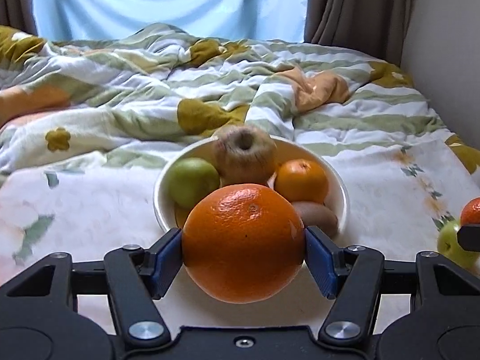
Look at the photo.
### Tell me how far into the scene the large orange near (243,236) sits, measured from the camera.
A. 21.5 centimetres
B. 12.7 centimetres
B. 12.7 centimetres

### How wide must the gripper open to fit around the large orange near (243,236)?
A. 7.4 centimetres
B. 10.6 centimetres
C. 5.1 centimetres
C. 5.1 centimetres

